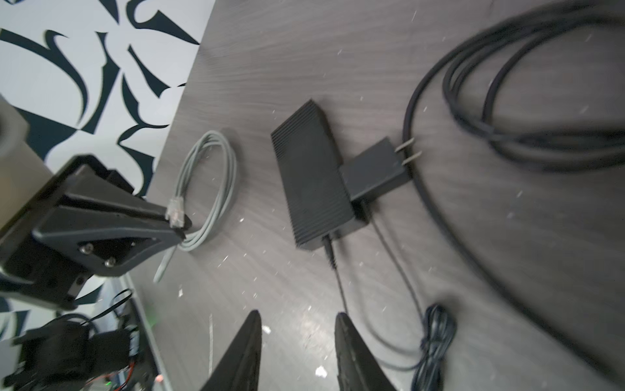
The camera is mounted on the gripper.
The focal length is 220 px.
(1) so is the plug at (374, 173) more than 28 cm from the fingertips in a straight line or what?
Solution: No
(2) Give the sideways direction in the photo in which the black wall adapter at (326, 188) must be moved to align with the gripper.
Solution: left
